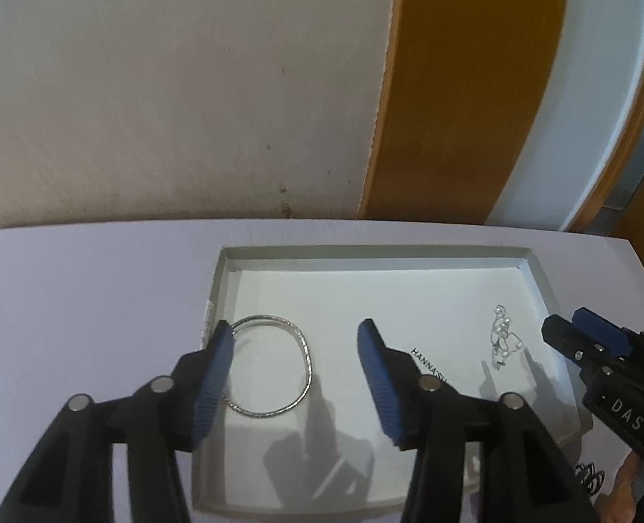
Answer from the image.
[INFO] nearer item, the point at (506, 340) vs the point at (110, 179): The point at (506, 340).
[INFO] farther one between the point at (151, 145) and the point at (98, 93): The point at (151, 145).
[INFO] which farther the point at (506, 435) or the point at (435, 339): The point at (435, 339).
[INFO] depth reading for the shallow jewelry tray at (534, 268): 9.8 in.
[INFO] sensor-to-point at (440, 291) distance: 9.7 in.
